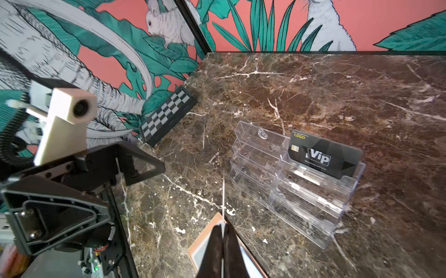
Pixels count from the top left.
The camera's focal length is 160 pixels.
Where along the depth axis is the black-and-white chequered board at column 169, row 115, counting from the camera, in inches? 22.9 in
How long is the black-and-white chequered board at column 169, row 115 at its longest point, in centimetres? 23.6 cm
